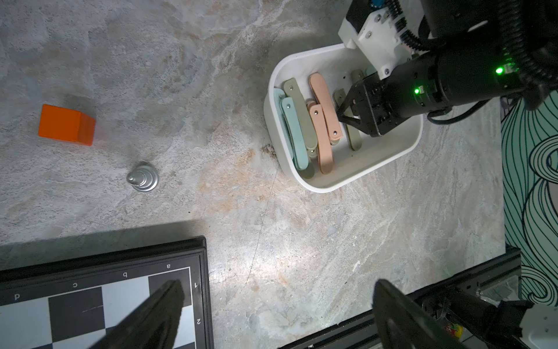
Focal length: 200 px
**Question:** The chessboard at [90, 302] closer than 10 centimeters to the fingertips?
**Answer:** No

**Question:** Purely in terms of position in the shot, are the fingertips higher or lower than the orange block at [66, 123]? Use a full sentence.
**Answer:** In the shot, the fingertips appear lower than the orange block at [66, 123].

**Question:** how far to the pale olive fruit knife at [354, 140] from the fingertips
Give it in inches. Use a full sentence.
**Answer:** The pale olive fruit knife at [354, 140] lies roughly 11.6 inches from the fingertips.

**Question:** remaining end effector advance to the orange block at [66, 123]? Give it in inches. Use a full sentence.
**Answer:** Along where the gripper points, the separation between its tips and the orange block at [66, 123] is 5.0 inches.

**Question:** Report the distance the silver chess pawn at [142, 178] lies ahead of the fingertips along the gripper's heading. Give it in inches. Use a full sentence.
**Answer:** Counting only the direction the gripper points, the silver chess pawn at [142, 178] is ahead of the jaw tips by 4.5 inches.

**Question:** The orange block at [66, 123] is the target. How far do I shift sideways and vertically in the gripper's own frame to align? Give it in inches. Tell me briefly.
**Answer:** Move the gripper 7.9 inches left and 1.9 inches up.

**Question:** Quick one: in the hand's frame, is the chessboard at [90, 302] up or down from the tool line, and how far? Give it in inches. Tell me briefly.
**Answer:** Go 3.7 inches down.

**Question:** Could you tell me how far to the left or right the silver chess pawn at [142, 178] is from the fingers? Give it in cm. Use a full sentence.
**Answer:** Relative to the jaws, the side-to-side position of the silver chess pawn at [142, 178] is 13.5 centimeters left.

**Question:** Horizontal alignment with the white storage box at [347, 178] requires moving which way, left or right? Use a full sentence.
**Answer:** To center on the white storage box at [347, 178], the arm must translate right.

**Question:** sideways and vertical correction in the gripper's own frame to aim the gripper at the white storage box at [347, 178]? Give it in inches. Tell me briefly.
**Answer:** It's 3.8 inches right and 1.2 inches down.

